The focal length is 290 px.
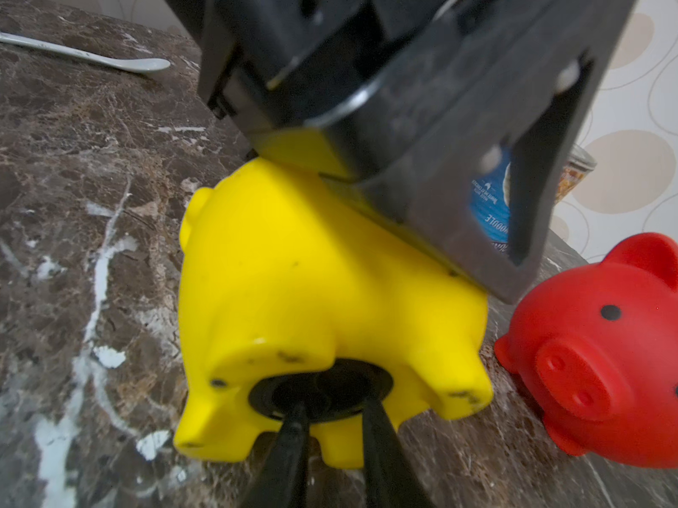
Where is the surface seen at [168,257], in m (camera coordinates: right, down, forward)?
(-0.096, 0.002, 0.159)

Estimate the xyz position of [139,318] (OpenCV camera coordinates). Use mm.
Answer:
(-94, 28, 133)

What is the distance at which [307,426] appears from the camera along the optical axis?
0.269ft

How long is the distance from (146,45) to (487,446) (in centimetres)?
46.7

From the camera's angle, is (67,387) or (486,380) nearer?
(486,380)

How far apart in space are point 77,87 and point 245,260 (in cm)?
27.1

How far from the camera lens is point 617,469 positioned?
0.185 m

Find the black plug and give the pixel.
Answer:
(320,389)

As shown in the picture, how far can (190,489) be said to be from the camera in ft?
0.336

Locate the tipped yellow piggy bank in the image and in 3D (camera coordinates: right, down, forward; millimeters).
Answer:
(303, 282), at (-9, 6, 69)

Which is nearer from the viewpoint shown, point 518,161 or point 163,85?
point 518,161

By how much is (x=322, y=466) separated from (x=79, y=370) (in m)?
0.106

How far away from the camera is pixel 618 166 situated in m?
0.401

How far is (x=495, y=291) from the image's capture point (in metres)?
0.082

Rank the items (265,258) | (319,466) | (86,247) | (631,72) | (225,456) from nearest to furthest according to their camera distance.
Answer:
(265,258) → (225,456) → (319,466) → (86,247) → (631,72)

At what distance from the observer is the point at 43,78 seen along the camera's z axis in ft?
0.703

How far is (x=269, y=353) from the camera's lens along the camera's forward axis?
0.209 ft

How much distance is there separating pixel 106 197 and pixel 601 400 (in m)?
0.280

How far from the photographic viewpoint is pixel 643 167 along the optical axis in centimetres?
38.3
